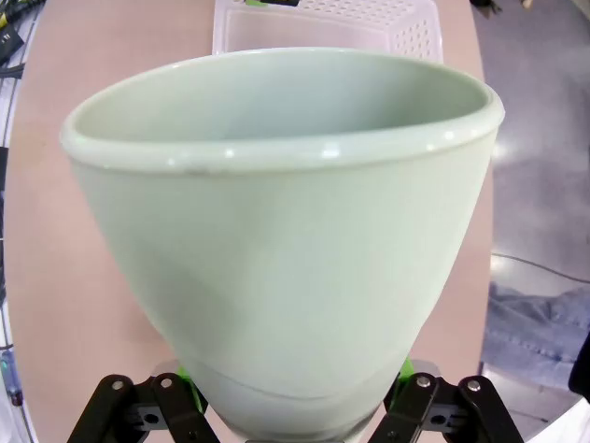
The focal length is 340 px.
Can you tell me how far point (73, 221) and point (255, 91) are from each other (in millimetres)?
256

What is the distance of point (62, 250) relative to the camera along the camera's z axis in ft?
0.869

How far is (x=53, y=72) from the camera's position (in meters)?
0.256

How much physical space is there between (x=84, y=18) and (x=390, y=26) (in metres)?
0.336

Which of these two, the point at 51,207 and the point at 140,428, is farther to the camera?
the point at 51,207

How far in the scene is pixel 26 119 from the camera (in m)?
0.249

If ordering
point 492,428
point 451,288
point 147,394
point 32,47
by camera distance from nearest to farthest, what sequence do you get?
1. point 492,428
2. point 147,394
3. point 32,47
4. point 451,288

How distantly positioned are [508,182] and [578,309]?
130.2 cm

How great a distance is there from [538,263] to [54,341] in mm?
2278

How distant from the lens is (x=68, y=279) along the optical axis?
26.7 centimetres

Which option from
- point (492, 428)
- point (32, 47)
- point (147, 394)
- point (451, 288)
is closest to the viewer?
point (492, 428)

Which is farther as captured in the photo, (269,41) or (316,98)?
(269,41)

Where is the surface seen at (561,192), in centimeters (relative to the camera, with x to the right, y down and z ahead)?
(182.4, -22.1, 181.8)

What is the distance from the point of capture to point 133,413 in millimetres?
83

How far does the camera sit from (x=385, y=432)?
0.234 ft

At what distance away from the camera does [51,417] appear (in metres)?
0.252

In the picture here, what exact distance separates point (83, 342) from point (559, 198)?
2.537 m

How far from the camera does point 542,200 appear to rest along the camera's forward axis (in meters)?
1.731

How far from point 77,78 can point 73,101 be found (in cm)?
2.5

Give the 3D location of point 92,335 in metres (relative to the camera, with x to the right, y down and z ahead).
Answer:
(-0.194, 0.107, 0.273)

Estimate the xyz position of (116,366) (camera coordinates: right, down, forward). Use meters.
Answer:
(-0.175, 0.140, 0.279)

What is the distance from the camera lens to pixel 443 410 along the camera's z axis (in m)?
0.082
